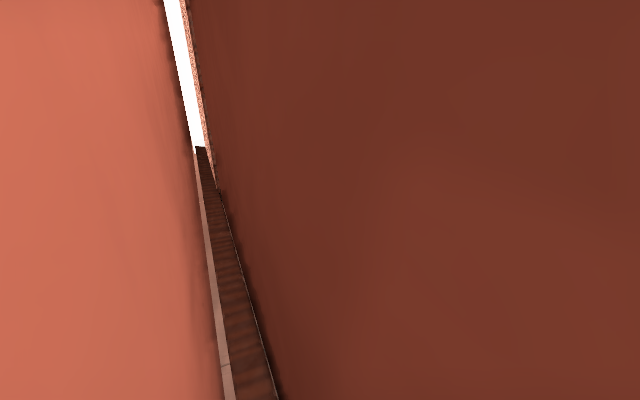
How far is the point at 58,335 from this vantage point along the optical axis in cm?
9.6

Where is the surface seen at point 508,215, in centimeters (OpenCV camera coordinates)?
(5.9, 0.5, 8.7)

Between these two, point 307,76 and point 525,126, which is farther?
point 307,76

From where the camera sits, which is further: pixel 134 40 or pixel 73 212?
pixel 134 40

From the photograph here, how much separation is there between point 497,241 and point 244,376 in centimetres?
86.1

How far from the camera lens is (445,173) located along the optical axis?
106 millimetres

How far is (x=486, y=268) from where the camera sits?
97 mm

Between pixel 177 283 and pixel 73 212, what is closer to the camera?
pixel 73 212

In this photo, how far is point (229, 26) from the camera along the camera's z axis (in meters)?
0.471

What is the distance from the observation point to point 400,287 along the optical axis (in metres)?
0.147

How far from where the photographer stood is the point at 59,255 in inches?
4.18

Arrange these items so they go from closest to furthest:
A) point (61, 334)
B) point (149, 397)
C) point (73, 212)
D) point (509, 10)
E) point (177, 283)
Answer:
1. point (509, 10)
2. point (61, 334)
3. point (73, 212)
4. point (149, 397)
5. point (177, 283)

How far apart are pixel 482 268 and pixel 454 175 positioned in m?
0.035

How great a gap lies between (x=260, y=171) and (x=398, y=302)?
34.1 cm

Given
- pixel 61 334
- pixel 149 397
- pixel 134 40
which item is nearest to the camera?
pixel 61 334

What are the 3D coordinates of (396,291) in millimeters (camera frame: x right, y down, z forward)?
(41, 50, 151)

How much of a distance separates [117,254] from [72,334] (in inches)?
2.80

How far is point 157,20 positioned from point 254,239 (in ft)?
3.204

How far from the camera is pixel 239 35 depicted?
409 millimetres

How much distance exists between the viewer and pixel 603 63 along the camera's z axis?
0.201ft

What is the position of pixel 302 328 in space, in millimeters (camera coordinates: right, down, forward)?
(-23, 171, 370)

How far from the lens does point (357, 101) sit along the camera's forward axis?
153 mm

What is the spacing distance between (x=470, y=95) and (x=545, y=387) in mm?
94
